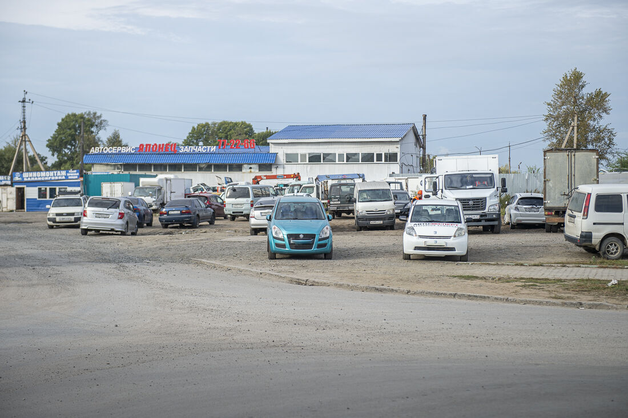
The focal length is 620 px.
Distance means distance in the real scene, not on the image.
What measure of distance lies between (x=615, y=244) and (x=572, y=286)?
229 inches

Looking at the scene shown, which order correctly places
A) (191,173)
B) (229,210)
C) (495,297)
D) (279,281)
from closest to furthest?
(495,297) → (279,281) → (229,210) → (191,173)

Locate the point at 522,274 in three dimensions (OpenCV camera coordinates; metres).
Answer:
(4.65, 1.47, 13.81)

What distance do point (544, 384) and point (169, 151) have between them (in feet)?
225

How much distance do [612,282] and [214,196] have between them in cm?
3430

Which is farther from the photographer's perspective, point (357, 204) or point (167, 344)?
point (357, 204)

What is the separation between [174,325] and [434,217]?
10.9m

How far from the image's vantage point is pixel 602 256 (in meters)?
17.1

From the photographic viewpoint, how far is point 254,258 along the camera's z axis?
1777 centimetres

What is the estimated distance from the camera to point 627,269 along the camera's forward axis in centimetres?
1448

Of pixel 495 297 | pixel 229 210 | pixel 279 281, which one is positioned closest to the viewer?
pixel 495 297

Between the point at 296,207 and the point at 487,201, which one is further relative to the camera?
the point at 487,201

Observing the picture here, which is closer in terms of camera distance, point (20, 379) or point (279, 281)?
point (20, 379)

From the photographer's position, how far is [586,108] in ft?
171

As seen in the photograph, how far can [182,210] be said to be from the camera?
32125 millimetres

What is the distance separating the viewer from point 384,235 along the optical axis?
27.1 meters

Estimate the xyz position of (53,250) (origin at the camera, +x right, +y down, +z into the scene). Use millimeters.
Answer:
(-8648, 1373, 20516)

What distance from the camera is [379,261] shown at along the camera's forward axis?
56.1 feet

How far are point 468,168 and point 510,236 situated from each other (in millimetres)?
3693

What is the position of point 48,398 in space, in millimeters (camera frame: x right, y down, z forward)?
(-2369, 1691, 5523)

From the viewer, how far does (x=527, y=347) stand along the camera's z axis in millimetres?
7246

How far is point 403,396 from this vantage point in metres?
5.43

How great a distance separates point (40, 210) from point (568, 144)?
164ft
